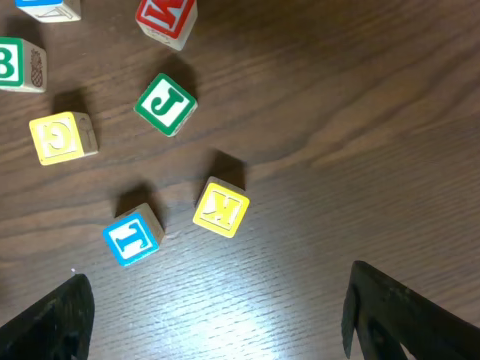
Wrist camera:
Relative to the gripper's fingertips, which is farther away, the block at (11, 60) or the blue-faced cube at (133, 236)? The block
Would you say the yellow cube at (65, 140) sits to the left of the gripper? Yep
On the screen, to get to the blue-faced cube at (133, 236), which vertical direction does the yellow cube at (65, 140) need to take? Down
